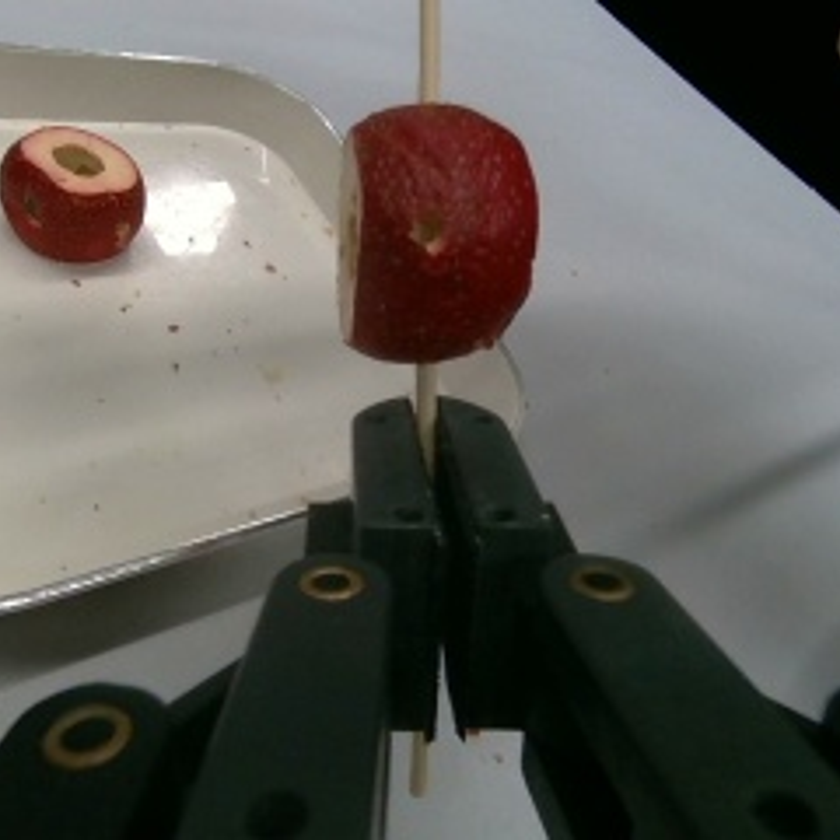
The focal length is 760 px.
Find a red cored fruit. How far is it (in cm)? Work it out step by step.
Location: (71, 190)
Edges: (1, 194), (145, 194)
Apparent size = 145 - 1 = 144 px
Real size ≈ 3.0 cm
Distance = focal length · real size / apparent size = 760 · 3.0 / 144 = 15.8 cm
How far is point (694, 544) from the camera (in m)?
0.20
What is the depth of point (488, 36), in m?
0.38
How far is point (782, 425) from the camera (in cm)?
25.1
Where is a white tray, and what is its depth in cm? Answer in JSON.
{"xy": [29, 425], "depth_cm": 14.6}
